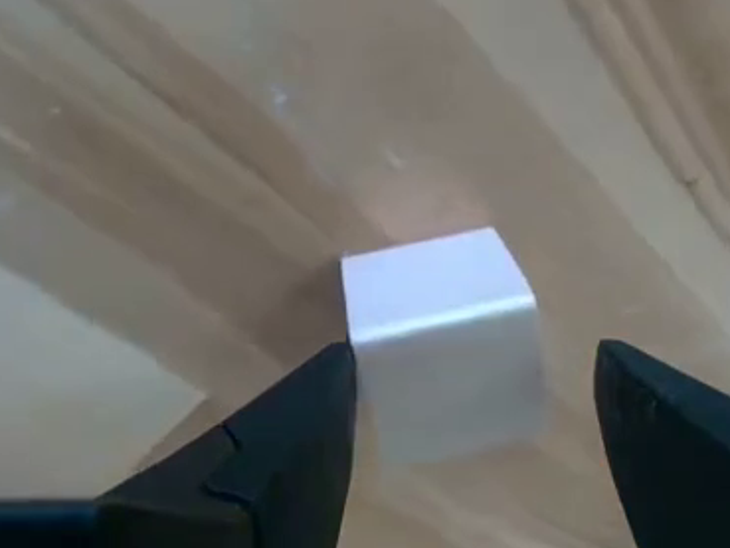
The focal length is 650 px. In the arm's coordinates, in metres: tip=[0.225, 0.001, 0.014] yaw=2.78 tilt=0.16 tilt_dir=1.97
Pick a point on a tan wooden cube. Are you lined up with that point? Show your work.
Tan wooden cube: pixel (440, 341)
Spot straight below the gripper: (484, 367)
Error right in the picture ≈ -0.008 m
Error up in the picture ≈ 0.008 m
Picture right, in the arm's axes = (cos(yaw), sin(yaw)) = (cos(2.78), sin(2.78)) = (-0.935, 0.354)
Picture up, in the arm's axes = (-sin(yaw), cos(yaw)) = (-0.354, -0.935)
Move = error right × picture right + error up × picture up = -0.008 × (-0.935, 0.354) + 0.008 × (-0.354, -0.935) = (0.005, -0.010) m
Goal = tip + move = (0.225, 0.001) + (0.005, -0.010) = (0.230, -0.009) m
Length of the move = √(0.005² + (-0.010)²) = 0.011 m
Lined up (within 0.02 m)? 0.011 < 0.02, so yes
